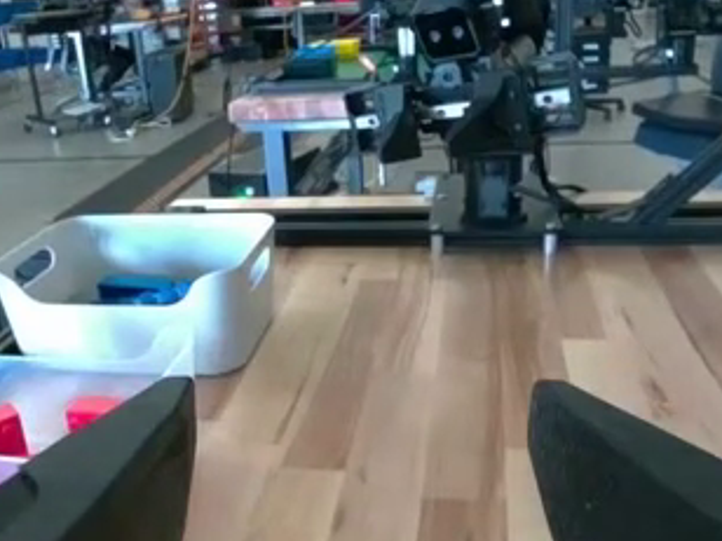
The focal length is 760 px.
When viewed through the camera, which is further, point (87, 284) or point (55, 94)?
point (55, 94)

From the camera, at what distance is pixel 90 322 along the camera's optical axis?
51.6cm

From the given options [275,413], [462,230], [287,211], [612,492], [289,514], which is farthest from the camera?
[287,211]

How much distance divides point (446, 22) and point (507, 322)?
23.4 centimetres

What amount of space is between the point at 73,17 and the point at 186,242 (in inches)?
193.30

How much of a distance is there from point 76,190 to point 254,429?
4.011 metres

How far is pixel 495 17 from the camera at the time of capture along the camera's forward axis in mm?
596

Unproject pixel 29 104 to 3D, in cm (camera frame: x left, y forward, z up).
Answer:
(262.7, 584.7, 131.7)

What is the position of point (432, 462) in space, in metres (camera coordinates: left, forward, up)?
(-0.039, 0.424, -0.107)

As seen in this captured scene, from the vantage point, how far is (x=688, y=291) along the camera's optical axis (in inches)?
24.42

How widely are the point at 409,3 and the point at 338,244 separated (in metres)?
0.256

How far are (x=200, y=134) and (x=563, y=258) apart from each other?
4614 millimetres

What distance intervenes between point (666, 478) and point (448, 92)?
1.847 ft

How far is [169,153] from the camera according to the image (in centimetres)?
470.0

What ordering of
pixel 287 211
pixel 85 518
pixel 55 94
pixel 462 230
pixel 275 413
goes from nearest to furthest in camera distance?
1. pixel 85 518
2. pixel 275 413
3. pixel 462 230
4. pixel 287 211
5. pixel 55 94

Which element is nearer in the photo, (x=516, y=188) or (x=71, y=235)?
(x=71, y=235)

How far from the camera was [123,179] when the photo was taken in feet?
13.950

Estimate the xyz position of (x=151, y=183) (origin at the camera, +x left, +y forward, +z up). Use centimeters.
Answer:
(116.3, 413.7, 47.8)

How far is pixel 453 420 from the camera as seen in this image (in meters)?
0.463

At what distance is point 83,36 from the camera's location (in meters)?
5.096

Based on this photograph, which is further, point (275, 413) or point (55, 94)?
point (55, 94)

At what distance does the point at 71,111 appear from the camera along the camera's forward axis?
5.417 metres

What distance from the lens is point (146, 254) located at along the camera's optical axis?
0.635m
